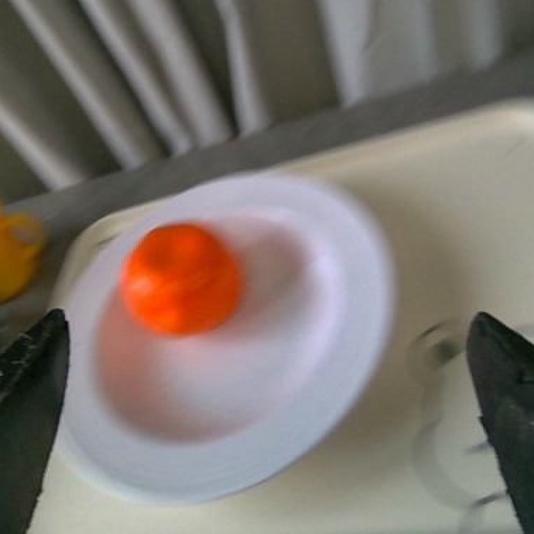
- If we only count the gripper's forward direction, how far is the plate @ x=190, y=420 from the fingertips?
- roughly 14.7 cm
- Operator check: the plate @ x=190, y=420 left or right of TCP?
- left
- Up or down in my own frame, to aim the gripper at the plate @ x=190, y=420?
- down
